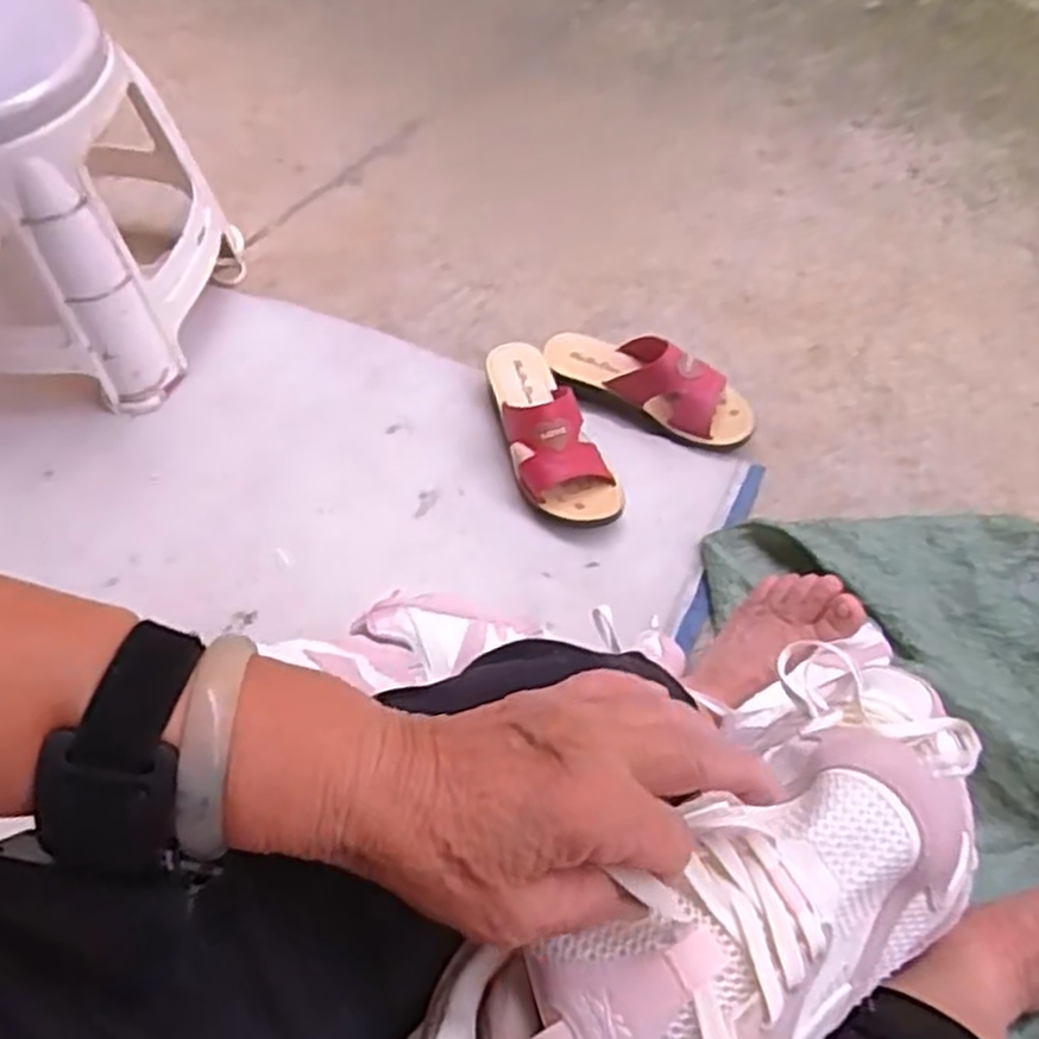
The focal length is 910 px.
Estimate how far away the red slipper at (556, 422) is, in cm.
90.9
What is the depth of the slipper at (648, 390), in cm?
95.5
